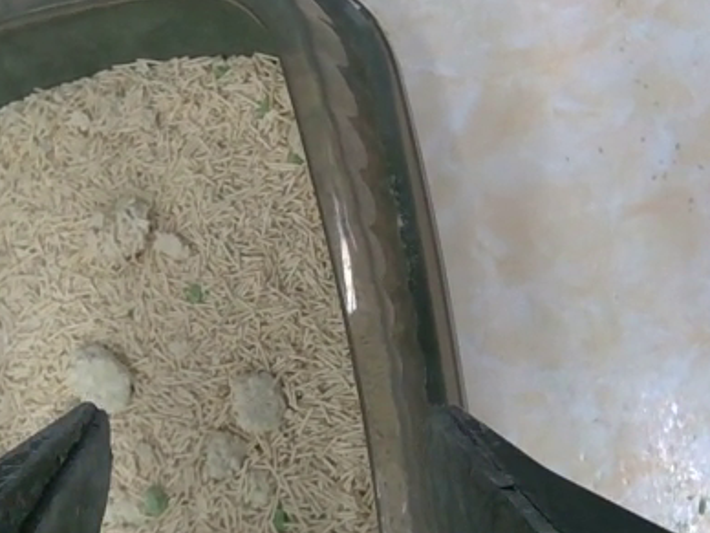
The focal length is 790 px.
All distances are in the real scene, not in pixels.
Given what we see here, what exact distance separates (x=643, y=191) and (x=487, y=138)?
0.067 meters

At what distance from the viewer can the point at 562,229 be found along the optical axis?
0.339 metres

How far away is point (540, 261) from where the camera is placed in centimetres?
33.9

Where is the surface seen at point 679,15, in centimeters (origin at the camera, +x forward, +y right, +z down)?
(34.5, 13.4, -10.4)

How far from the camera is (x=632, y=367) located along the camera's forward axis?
0.326 meters

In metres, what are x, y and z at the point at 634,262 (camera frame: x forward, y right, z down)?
(0.332, 0.113, -0.001)

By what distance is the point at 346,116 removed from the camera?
26.1 cm

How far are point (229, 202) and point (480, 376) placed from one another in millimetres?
130

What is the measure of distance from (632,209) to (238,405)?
18.1 centimetres

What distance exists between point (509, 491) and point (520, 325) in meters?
0.238

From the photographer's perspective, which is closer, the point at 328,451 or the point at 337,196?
the point at 337,196

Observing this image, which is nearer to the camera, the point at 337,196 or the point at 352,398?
the point at 337,196

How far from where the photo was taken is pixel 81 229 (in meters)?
0.351

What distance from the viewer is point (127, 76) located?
360 millimetres

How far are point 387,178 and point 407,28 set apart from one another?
11.9 centimetres

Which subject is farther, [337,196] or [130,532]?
[130,532]

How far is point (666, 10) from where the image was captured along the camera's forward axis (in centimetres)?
34.6

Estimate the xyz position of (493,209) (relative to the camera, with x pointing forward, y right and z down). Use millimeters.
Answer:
(345, 58, -24)

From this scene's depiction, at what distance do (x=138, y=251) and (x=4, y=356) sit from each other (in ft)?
0.266

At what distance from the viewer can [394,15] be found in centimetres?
36.7

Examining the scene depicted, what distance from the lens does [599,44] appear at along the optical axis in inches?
13.73
